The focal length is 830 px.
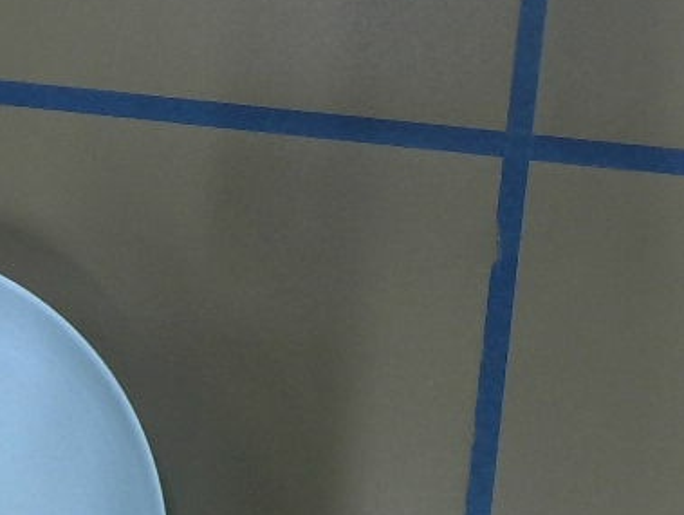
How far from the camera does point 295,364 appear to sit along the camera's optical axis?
1.062 ft

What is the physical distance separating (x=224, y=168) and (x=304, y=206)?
35 mm

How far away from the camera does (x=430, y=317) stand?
0.321m

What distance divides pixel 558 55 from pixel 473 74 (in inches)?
1.31

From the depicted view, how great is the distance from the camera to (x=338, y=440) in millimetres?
322

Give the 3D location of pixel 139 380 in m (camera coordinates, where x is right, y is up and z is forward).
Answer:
(-0.079, -0.048, 0.328)

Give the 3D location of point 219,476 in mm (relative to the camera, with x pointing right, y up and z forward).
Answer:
(-48, -85, 326)

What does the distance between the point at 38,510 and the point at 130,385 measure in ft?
0.191

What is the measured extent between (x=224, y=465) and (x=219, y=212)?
0.098m

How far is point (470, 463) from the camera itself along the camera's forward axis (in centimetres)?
32.0

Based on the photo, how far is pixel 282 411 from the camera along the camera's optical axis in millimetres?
324

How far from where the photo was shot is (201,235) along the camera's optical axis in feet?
1.070

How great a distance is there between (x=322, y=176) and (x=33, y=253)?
4.69 inches

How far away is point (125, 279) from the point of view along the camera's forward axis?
32.8 cm

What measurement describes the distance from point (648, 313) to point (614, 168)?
2.21 inches

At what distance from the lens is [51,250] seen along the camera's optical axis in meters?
0.330

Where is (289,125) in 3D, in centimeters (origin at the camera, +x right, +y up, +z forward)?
(-2.0, 5.2, 32.4)

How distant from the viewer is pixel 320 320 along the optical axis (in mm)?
323
